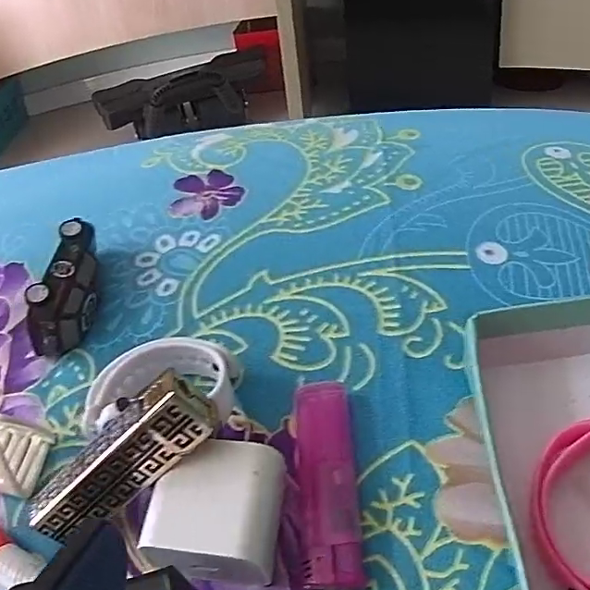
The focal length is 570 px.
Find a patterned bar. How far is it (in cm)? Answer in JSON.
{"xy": [122, 464], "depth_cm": 17.1}
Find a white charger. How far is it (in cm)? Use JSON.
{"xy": [215, 515], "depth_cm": 16.9}
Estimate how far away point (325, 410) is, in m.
0.211
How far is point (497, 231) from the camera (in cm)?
27.3
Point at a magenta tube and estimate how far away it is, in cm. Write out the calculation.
Position in the image: (325, 487)
Edge pixels: (297, 490), (358, 484)
Span in the image = √((358 - 297)² + (490 - 484)²) = 61 px
True span ≈ 2.1 cm
Distance from the camera = focal length × true span / span in the image = 570 × 2.1 / 61 = 19.6 cm
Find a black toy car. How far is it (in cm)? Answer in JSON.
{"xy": [62, 288], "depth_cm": 23.2}
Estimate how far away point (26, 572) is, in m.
0.160
